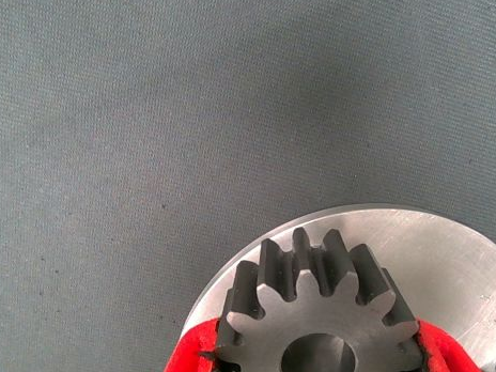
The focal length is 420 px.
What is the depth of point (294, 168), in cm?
13.4
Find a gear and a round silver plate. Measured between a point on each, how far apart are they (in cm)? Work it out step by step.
Gear: pixel (316, 328), depth ≈ 8.2 cm
Round silver plate: pixel (460, 282), depth ≈ 14.1 cm
Difference across the image ≈ 5.5 cm
Depth difference = 14.1 - 8.2 = 5.9 cm
Straight-line distance = sqrt(difference across the image^2 + depth difference^2) = sqrt(5.5^2 + 5.9^2) = 8.1 cm
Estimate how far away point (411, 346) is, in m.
0.085
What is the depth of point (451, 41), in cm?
12.6
